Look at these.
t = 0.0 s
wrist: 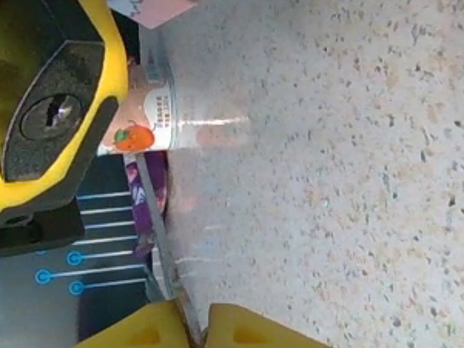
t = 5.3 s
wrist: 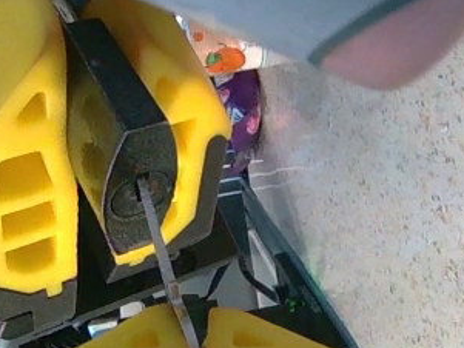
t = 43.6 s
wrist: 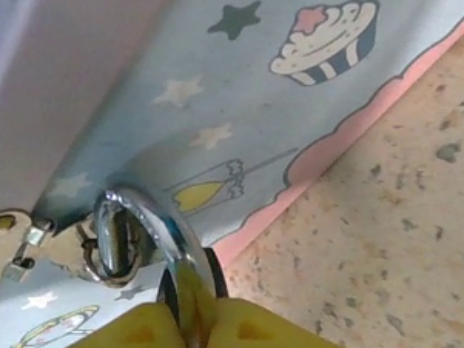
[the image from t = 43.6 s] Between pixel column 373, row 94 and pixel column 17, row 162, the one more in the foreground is pixel column 17, row 162.
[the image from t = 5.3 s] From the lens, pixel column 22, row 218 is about 4.3 in away.
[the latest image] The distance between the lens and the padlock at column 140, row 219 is 3.6 in.
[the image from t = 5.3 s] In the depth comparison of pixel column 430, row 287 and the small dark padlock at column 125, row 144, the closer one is the small dark padlock at column 125, row 144.
